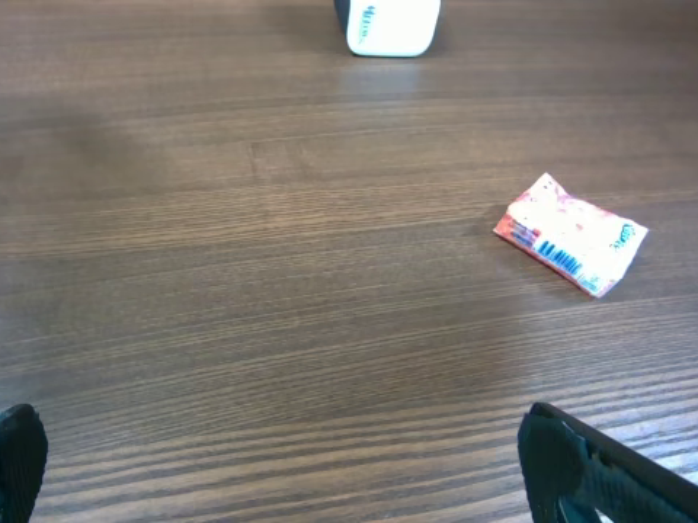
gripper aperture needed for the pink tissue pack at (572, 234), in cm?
About 4.7 cm
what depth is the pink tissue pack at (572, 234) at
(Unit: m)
About 0.288 m
